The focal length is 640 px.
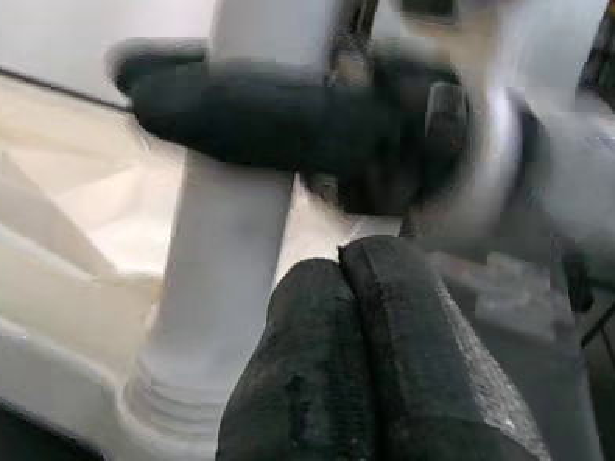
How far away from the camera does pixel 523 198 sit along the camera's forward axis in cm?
24.5

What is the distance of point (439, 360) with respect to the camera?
63 millimetres

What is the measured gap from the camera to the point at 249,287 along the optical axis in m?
0.20

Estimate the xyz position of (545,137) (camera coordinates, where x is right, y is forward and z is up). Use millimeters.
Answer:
(90, 239, 35)

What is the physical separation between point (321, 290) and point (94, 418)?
0.564 ft

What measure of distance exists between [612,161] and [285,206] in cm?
13.2

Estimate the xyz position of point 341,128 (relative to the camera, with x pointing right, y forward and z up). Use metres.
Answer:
(0.010, 0.182, 0.029)

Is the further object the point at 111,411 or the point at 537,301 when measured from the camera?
the point at 537,301

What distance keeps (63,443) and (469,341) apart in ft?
0.65

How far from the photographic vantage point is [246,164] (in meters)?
0.18

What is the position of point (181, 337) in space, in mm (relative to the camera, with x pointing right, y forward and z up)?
(-40, 206, -34)

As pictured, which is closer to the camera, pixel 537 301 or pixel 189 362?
pixel 189 362

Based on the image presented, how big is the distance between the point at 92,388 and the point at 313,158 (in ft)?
0.37

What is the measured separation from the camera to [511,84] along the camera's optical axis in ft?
0.69

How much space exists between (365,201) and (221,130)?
6.0 centimetres

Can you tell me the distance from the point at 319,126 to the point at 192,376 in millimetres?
89

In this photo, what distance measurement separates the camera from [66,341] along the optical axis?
0.749 ft

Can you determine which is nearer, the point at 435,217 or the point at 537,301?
the point at 435,217

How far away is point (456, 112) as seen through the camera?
0.20 meters

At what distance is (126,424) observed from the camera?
206 mm

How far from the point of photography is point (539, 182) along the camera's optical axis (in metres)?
0.24
